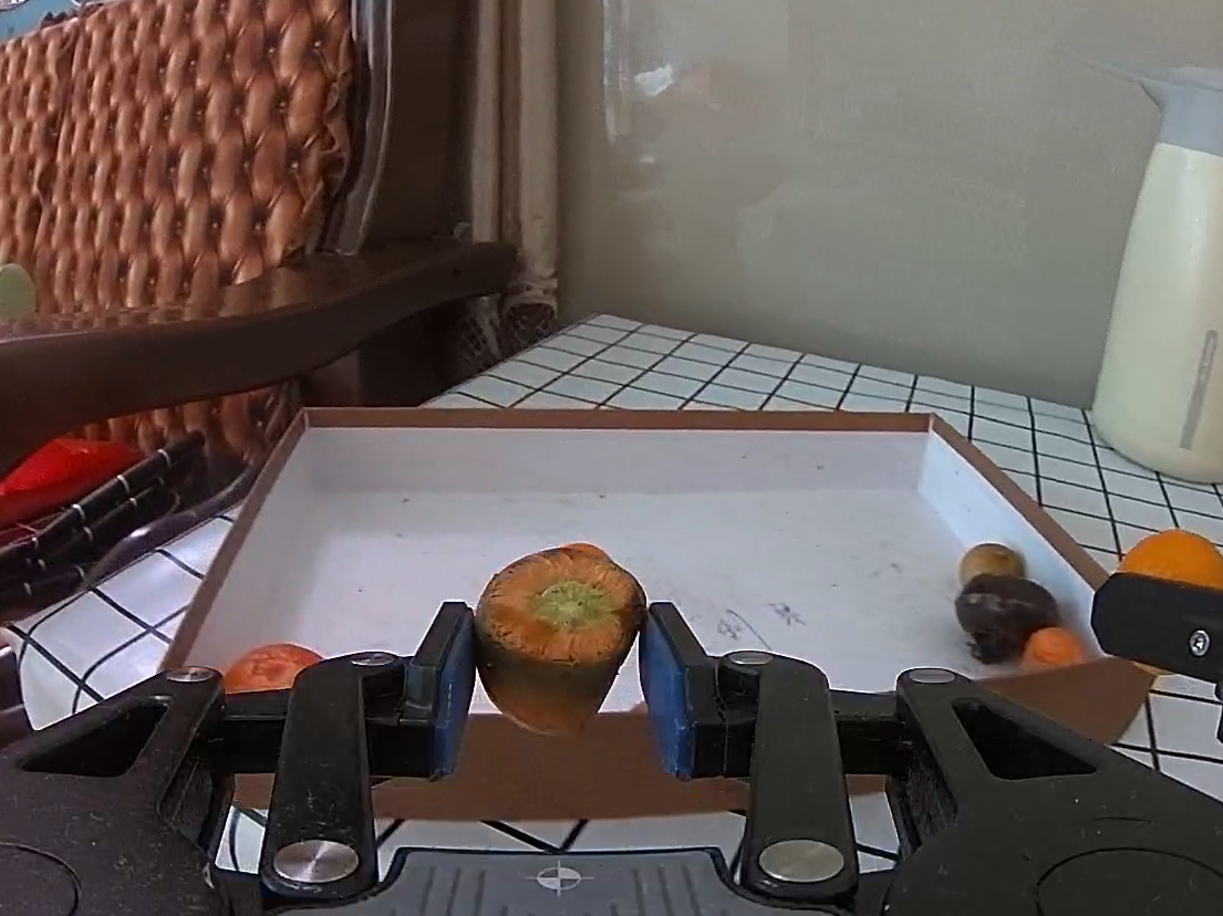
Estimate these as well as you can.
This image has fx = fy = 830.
Q1. What's the actual width across the carrot stub in mm? Number only.
A1. 27

Q2. I need to know which is nearer the camera, the shallow brown box or the carrot stub.
A2. carrot stub

